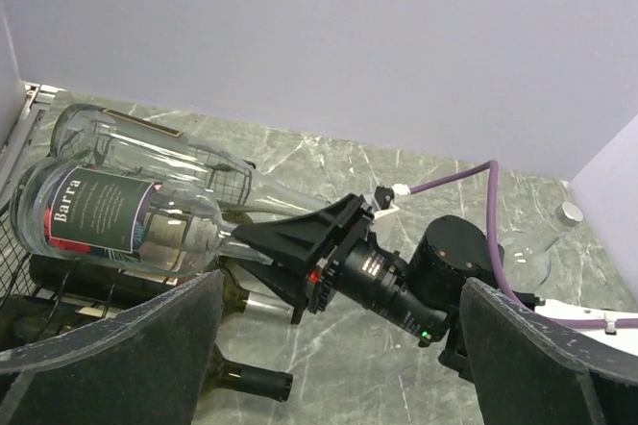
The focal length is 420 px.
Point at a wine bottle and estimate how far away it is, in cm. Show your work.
Pixel: (103, 216)
Edges: (12, 200), (240, 241)
Apparent span = √((240 - 12)² + (241 - 200)²) = 232 px
Physical span ≈ 19.8 cm
Distance from the camera = focal length · physical span / apparent span = 420 · 19.8 / 232 = 35.8 cm
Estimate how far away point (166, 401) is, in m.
0.105
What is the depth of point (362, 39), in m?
0.703
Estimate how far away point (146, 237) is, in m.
0.359
